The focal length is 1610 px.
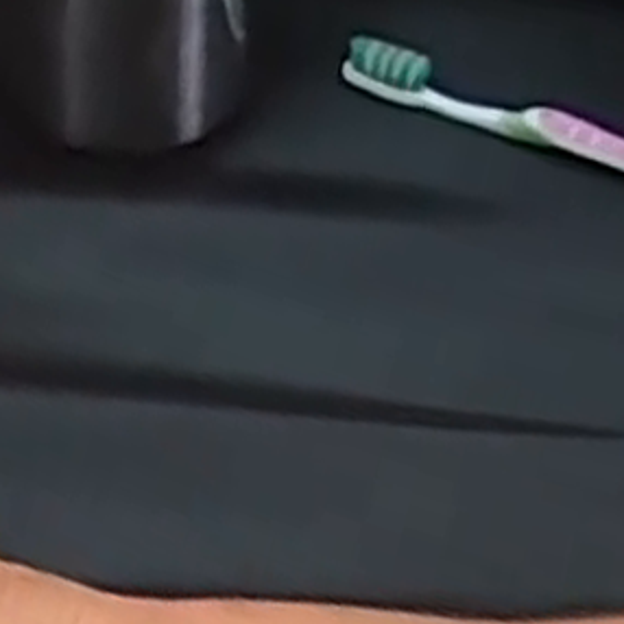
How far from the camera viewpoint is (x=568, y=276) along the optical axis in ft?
1.717

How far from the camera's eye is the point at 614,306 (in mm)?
518

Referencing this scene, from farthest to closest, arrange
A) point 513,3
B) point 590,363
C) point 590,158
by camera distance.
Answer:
point 513,3 → point 590,158 → point 590,363

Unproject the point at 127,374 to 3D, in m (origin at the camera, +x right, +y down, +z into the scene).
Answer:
(-0.053, 0.018, 0.468)

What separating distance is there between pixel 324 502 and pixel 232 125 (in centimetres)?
16.3

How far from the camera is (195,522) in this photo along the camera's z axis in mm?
452

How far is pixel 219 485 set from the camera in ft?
1.488

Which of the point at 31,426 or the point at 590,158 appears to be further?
the point at 590,158

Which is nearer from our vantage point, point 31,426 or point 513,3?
point 31,426

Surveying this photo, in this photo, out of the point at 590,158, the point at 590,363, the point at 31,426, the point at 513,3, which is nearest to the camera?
the point at 31,426

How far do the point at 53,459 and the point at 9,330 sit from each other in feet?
0.165

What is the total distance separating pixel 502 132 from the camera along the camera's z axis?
0.573 meters

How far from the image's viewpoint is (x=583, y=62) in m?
0.617

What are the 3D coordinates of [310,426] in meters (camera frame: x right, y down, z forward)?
(-0.001, 0.032, 0.459)

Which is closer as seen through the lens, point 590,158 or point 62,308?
point 62,308

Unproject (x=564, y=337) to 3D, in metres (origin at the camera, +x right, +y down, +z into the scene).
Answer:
(0.077, 0.007, 0.507)

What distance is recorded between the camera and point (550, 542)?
1.479ft

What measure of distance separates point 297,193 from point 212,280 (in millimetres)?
50

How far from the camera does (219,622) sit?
0.316 metres

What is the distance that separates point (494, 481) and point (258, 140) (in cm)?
16.1

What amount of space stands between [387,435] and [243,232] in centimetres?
10.1

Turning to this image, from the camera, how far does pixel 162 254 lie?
0.518 m
